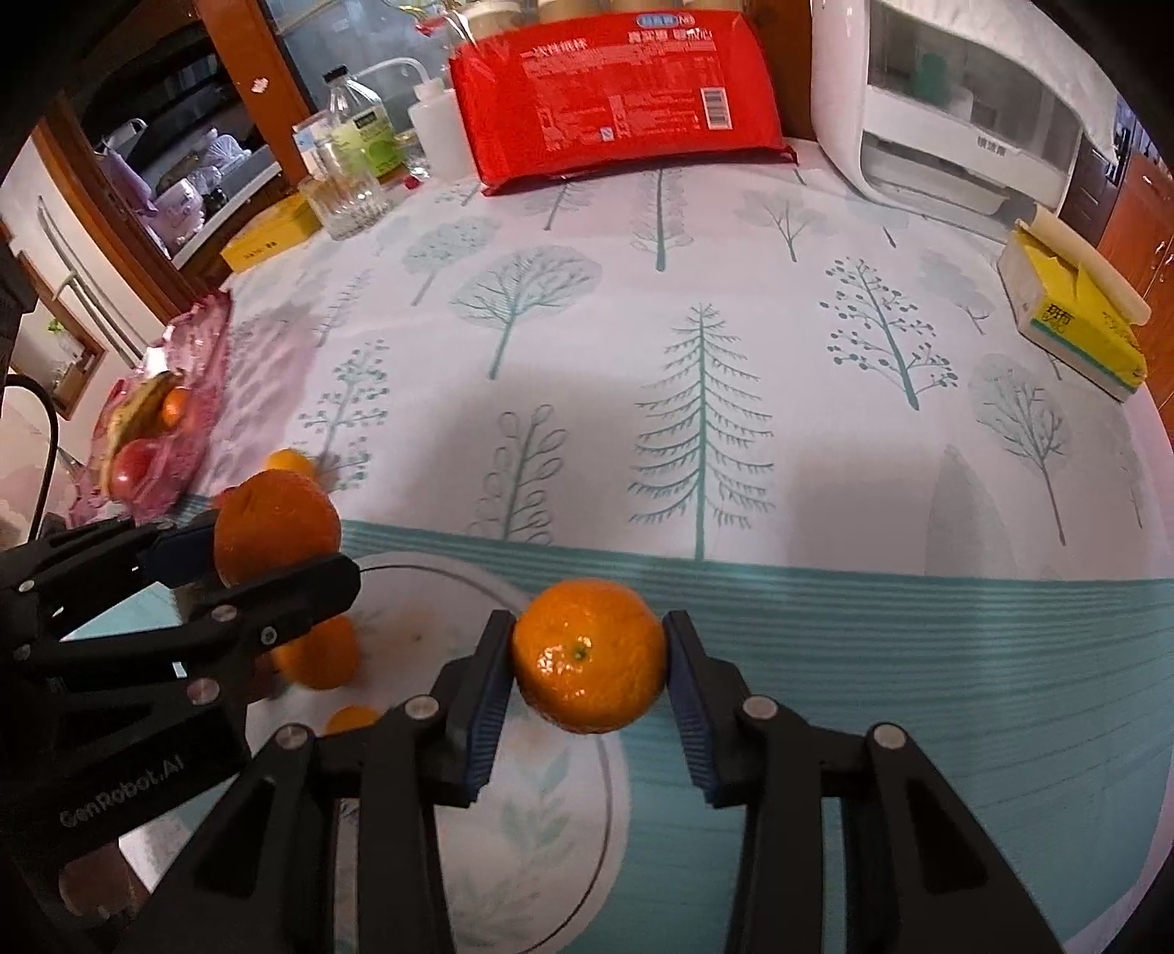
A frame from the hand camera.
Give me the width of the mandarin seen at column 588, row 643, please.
Approximately 0.037 m
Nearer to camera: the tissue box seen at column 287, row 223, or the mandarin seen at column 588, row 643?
The mandarin
